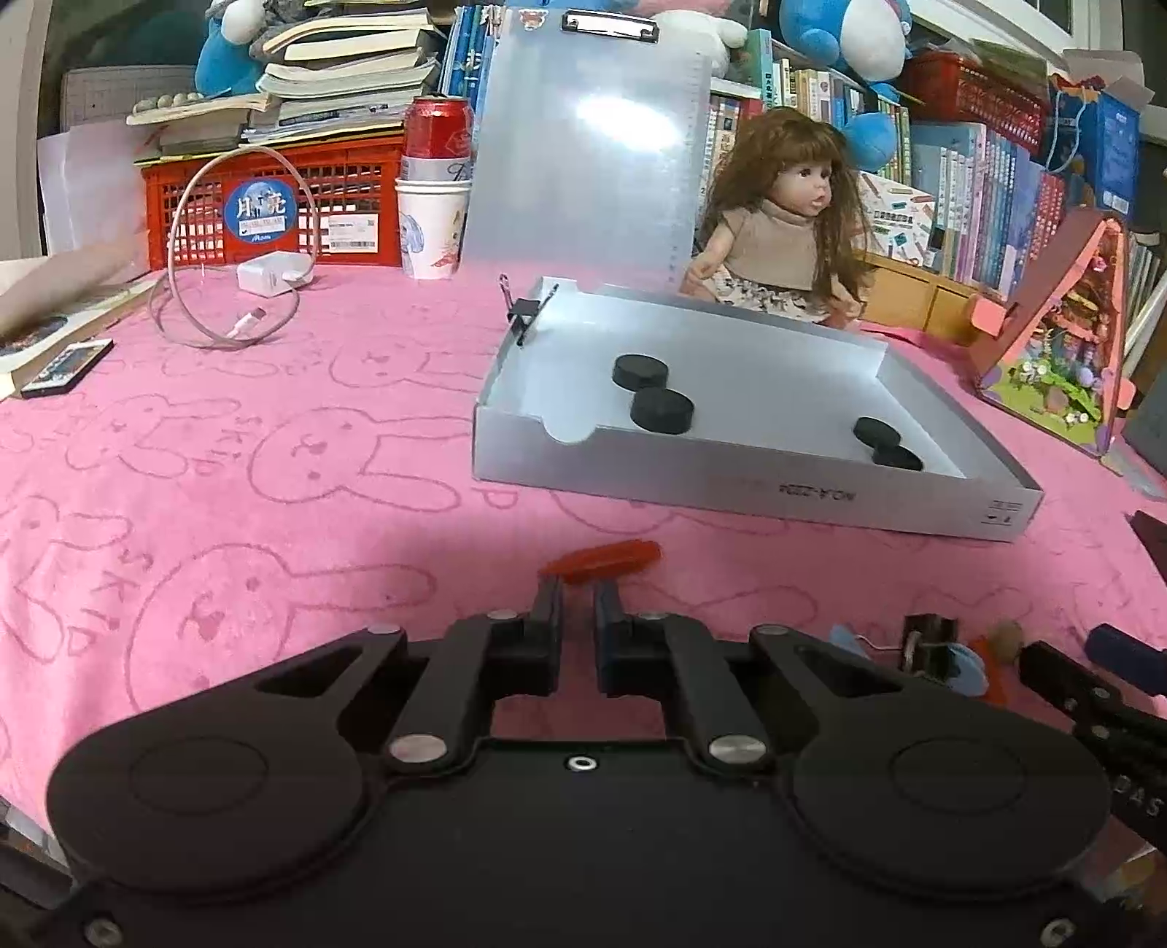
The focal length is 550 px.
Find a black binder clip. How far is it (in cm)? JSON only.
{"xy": [520, 311], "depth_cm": 32.0}
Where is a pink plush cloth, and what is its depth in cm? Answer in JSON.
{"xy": [204, 518], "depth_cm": 18.1}
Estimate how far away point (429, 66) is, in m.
0.43
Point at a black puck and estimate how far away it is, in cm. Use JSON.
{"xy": [658, 409], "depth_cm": 28.0}
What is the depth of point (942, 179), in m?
0.51
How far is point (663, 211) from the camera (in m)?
0.49
